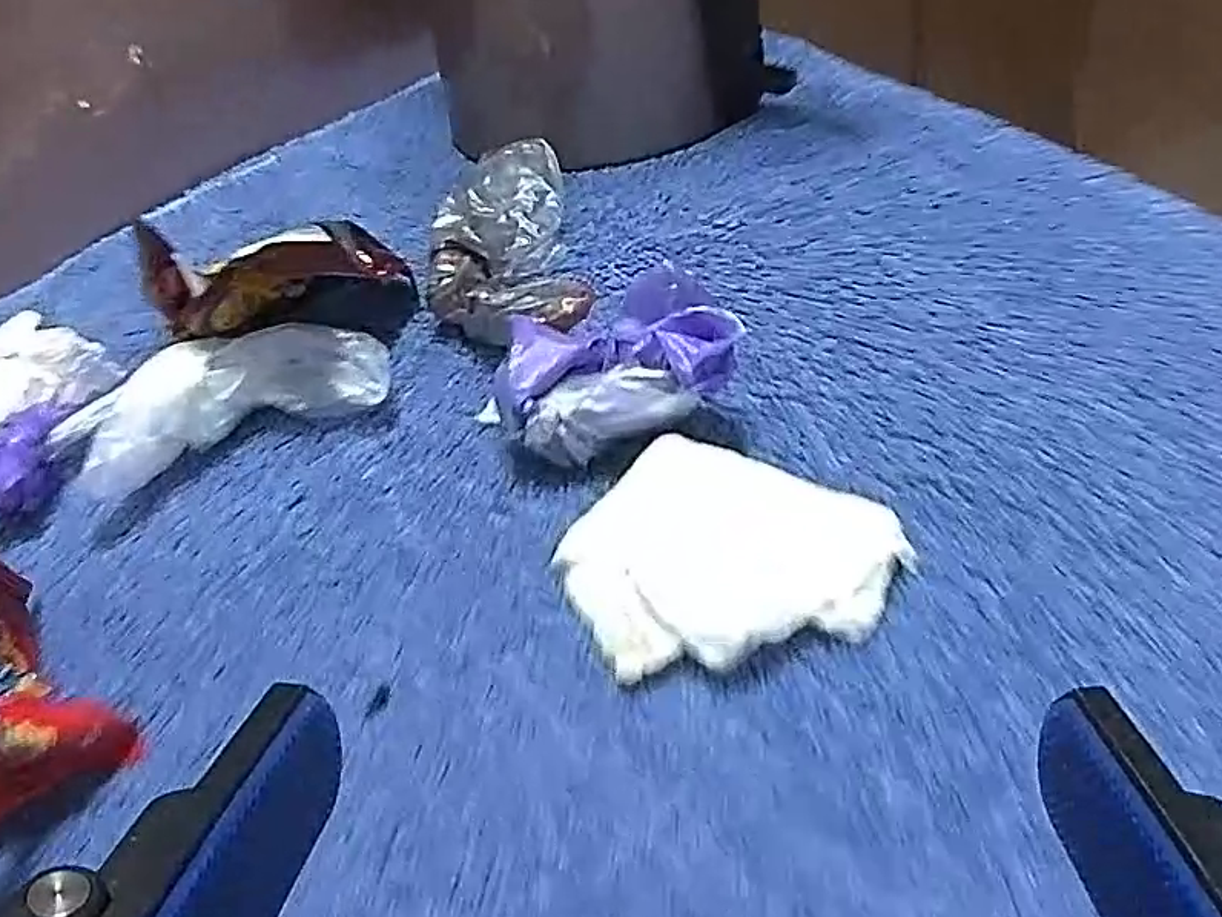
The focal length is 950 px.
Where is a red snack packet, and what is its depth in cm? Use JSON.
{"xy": [43, 739], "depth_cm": 17.7}
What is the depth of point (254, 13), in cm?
41.9
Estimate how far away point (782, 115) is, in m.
0.40
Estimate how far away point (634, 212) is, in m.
0.35
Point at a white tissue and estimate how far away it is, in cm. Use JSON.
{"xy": [708, 552], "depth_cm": 21.3}
